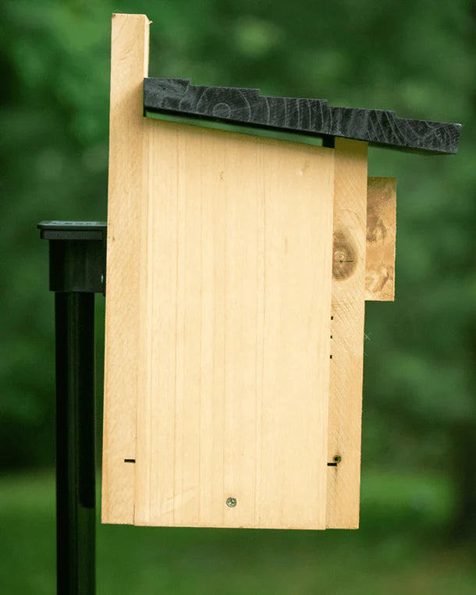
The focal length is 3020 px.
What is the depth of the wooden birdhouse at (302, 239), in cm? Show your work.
Edge pixels: (144, 16), (144, 526)
Actual size ≈ 32.6 cm
Size in pixels = 526 - 16 = 510 px
Distance = focal length × actual size / size in pixels = 3020 × 32.6 / 510 = 193.0 cm
